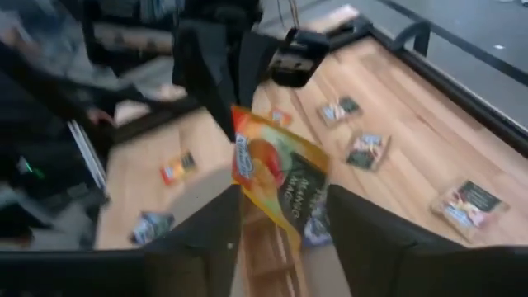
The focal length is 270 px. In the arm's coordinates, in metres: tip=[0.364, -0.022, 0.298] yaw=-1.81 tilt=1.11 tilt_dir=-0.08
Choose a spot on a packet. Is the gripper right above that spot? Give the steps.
Packet: pixel (276, 181)
Where the gripper would land: (300, 221)
Offset right in the image ≈ -0.009 m
Offset up in the image ≈ 0.019 m
Image right, in the arm's axes = (cos(yaw), sin(yaw)) = (cos(-1.81), sin(-1.81)) = (-0.237, -0.972)
Image up, in the arm's axes = (-sin(yaw), cos(yaw)) = (0.972, -0.237)
Move = offset right · image right + offset up · image up = -0.009 · (-0.237, -0.972) + 0.019 · (0.972, -0.237) = (0.021, 0.004) m
New position = tip + move = (0.364, -0.022) + (0.021, 0.004) = (0.385, -0.018) m
Length of the move = √(0.021² + 0.004²) = 0.021 m
Lined up (within 0.02 m)? 0.021 ≥ 0.02, so no
